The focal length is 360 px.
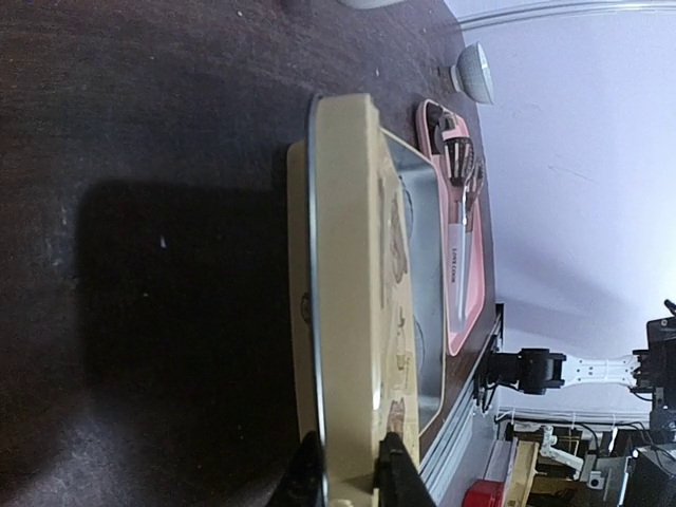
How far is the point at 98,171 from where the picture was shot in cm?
10.2

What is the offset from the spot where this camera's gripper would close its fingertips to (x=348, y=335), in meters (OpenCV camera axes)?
(-0.001, -0.038, -0.021)

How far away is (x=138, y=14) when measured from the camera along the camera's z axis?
106 millimetres

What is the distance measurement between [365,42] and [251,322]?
25.7cm

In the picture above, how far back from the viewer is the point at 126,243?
11.3 centimetres

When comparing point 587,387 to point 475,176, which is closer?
point 475,176

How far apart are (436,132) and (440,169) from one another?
5.8cm

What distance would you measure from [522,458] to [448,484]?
1.538 ft

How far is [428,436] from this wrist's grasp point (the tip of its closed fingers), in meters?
0.34

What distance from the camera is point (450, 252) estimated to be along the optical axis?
0.40m

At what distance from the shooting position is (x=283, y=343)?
0.604 ft

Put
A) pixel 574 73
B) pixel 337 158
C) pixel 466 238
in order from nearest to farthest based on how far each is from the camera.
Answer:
pixel 337 158 → pixel 466 238 → pixel 574 73

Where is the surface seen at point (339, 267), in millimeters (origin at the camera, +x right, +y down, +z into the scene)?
(-2, 1, 72)

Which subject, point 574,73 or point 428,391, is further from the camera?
point 574,73

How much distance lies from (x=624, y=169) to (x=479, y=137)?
0.35m

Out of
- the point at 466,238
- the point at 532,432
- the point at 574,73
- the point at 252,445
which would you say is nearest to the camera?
the point at 252,445

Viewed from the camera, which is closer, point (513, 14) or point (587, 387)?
point (513, 14)

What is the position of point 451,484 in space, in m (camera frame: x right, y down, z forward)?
(0.166, 0.352, 0.478)

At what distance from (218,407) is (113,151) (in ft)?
0.38

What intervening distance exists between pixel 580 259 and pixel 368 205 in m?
0.83

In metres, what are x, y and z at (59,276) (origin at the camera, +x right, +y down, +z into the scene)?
(-0.094, 0.004, 0.091)

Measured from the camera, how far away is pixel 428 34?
1.444 ft

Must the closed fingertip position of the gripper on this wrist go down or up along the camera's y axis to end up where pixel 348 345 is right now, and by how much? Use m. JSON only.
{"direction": "up", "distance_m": 0.036}

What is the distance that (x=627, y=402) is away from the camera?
2.199 feet

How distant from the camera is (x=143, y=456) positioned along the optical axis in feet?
0.36

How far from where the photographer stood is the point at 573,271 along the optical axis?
0.72 metres

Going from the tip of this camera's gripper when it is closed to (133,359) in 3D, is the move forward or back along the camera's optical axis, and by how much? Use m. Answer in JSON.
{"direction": "forward", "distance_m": 0.020}
